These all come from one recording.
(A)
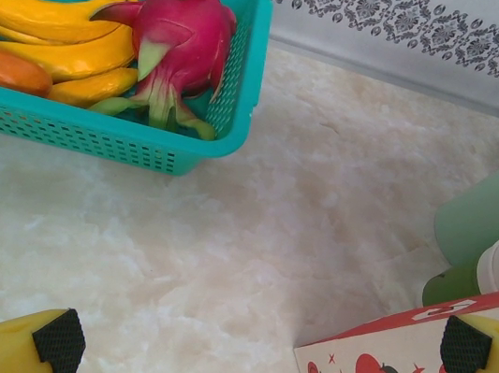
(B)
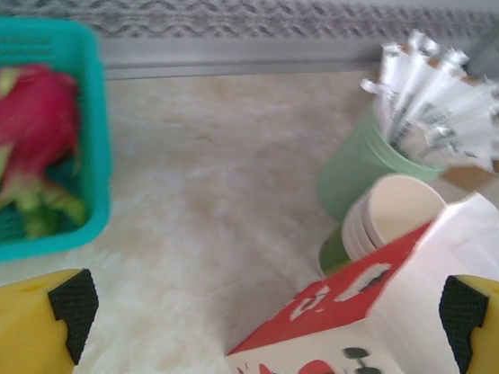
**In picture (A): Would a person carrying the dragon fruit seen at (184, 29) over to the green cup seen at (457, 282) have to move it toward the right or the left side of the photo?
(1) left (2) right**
2

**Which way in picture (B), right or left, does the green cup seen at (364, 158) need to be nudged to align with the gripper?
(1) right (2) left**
2

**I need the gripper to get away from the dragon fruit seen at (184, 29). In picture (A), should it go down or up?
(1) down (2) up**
1

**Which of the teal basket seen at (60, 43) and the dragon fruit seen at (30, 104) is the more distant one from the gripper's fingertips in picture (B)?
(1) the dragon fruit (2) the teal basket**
2

